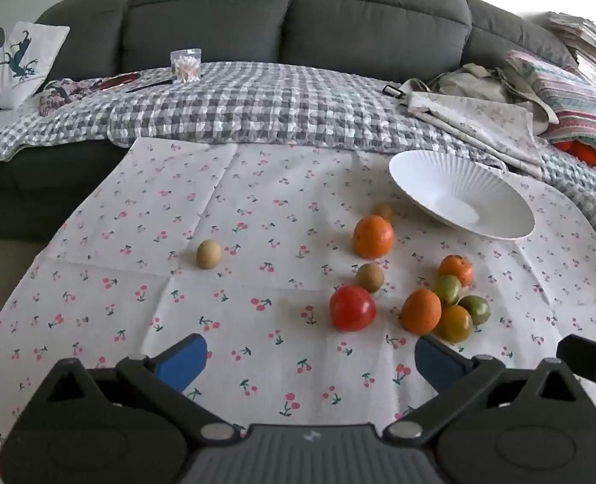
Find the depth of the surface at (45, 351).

The depth is 0.203 m.

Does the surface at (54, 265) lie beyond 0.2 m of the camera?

yes

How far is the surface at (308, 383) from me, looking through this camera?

Close to 0.213 m.

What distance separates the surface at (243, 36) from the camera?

Somewhere near 0.853 m.

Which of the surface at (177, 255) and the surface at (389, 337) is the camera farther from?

That's the surface at (177, 255).

